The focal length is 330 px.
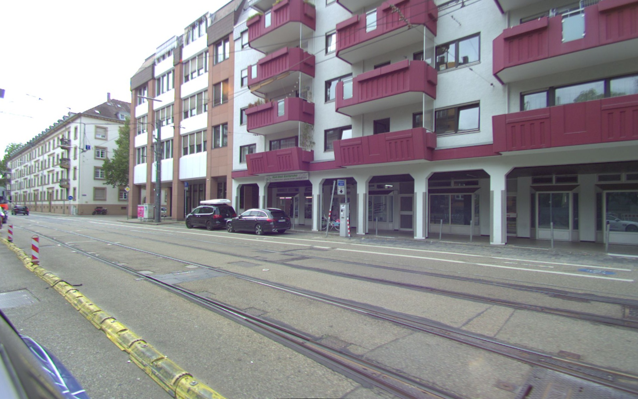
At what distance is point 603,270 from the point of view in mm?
7728

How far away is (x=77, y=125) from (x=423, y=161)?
186ft

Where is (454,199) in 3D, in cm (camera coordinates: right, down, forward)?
(750, 8, 1772)

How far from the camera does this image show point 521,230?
15.8 m

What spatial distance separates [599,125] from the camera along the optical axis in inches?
394

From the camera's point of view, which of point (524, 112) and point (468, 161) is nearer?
point (524, 112)

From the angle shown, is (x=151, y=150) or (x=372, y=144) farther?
(x=151, y=150)

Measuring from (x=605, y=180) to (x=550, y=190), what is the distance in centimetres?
192

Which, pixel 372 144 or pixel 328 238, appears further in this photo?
pixel 328 238

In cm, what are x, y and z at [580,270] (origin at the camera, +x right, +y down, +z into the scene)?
(627, 165, 782)

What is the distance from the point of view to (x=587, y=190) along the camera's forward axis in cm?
1427

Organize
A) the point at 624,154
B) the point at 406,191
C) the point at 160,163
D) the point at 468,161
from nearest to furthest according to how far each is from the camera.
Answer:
the point at 624,154 < the point at 468,161 < the point at 406,191 < the point at 160,163

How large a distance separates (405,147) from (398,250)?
477 cm

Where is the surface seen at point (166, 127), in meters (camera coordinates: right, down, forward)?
(-14.81, -6.93, 33.26)

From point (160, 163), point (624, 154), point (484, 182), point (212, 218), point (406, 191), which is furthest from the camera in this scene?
point (160, 163)

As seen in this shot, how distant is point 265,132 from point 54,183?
59.5 m

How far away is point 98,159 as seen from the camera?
5279cm

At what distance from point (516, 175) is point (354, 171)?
800 cm

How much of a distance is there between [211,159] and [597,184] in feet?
79.7

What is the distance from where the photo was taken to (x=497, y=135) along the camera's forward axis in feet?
38.9

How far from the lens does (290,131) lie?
68.7 feet

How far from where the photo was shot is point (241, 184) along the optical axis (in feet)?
79.6

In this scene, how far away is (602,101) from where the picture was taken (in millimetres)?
9898
